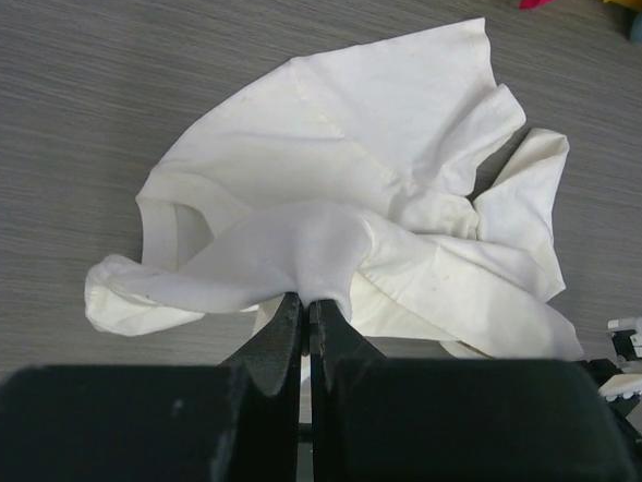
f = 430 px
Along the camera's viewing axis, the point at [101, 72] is 348 mm out.
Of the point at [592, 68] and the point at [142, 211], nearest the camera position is the point at [142, 211].
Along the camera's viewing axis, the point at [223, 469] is 29 mm out.
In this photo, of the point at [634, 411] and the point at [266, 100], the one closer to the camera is the point at [266, 100].
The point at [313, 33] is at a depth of 388 mm.
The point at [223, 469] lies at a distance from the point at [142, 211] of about 364 mm.
